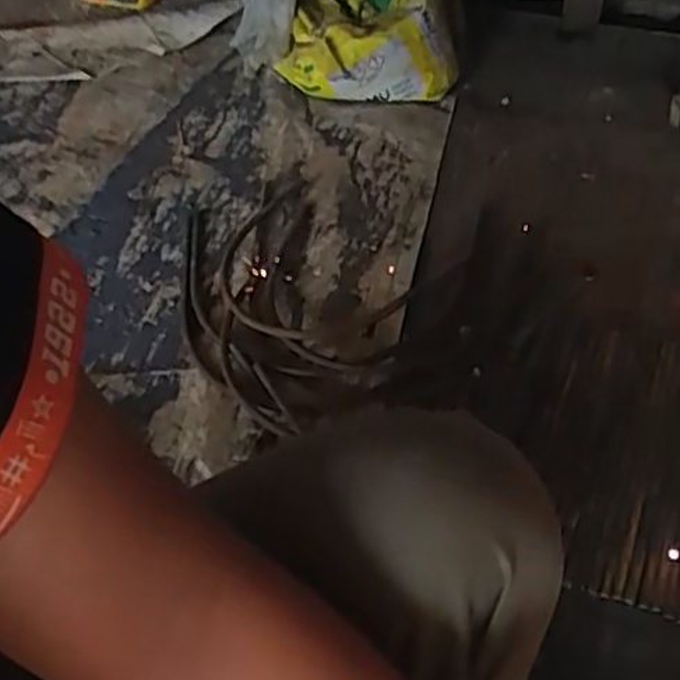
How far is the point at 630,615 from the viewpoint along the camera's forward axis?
0.792 metres

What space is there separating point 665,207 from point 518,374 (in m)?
0.362

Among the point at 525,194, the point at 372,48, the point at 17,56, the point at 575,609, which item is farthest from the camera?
the point at 17,56

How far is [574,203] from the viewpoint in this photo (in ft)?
3.847

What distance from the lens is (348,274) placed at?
44.84 inches

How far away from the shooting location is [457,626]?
1.134 feet

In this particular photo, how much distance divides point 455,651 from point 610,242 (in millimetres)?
858

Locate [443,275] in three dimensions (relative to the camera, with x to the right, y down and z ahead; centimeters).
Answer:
(13.7, -8.5, 109.0)

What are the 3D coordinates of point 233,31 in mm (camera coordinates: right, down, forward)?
(-216, -629, 1685)

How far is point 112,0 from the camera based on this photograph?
5.783 feet

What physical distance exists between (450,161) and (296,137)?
0.272 metres

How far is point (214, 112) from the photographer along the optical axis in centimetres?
151.0

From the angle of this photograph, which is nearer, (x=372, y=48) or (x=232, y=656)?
(x=232, y=656)

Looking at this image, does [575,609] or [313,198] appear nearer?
[575,609]

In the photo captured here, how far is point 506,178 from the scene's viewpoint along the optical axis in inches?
47.28

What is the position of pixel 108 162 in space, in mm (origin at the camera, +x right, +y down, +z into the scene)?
(-389, -299, 1409)

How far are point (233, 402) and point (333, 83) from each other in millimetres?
691

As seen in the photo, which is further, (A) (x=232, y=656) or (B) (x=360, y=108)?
(B) (x=360, y=108)

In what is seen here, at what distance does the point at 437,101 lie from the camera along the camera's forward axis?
1409 mm

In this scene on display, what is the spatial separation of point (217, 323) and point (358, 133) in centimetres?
48.8

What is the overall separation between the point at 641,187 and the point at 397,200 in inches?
14.29

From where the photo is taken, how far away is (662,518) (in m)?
0.833

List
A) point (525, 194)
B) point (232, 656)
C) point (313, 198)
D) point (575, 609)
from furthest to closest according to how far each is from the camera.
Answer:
point (313, 198), point (525, 194), point (575, 609), point (232, 656)
